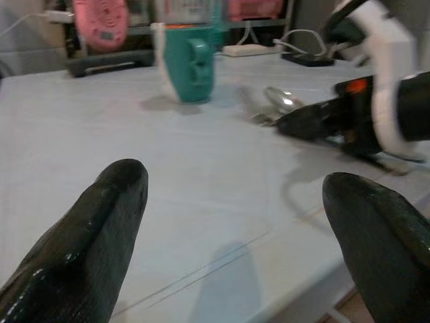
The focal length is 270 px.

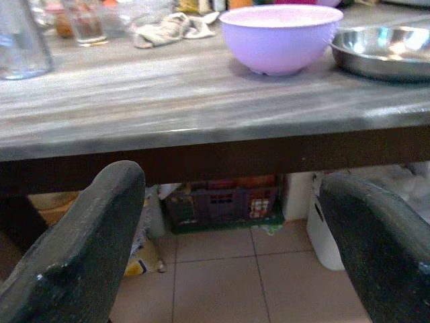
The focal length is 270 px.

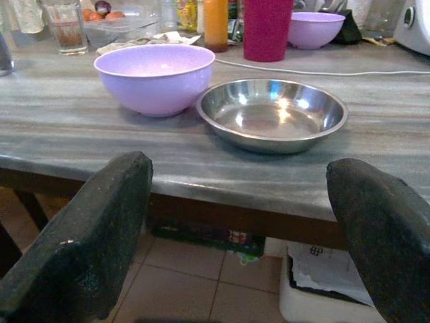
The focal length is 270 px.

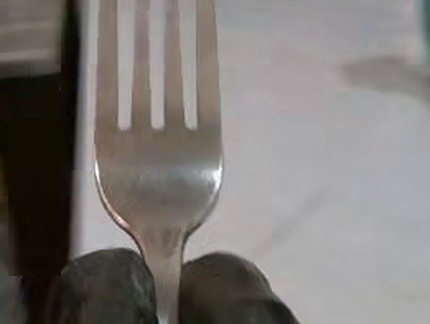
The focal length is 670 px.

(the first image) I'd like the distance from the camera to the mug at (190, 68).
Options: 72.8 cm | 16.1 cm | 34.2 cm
34.2 cm
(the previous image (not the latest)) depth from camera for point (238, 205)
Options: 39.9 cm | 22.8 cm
22.8 cm
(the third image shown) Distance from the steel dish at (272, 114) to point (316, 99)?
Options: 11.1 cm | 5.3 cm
5.3 cm
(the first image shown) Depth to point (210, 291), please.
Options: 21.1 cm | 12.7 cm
12.7 cm
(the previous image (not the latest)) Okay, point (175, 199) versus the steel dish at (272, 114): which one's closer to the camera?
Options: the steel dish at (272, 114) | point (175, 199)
point (175, 199)
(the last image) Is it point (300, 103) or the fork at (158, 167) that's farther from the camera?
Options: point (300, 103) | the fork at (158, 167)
point (300, 103)
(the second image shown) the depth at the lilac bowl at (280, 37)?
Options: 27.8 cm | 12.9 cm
27.8 cm
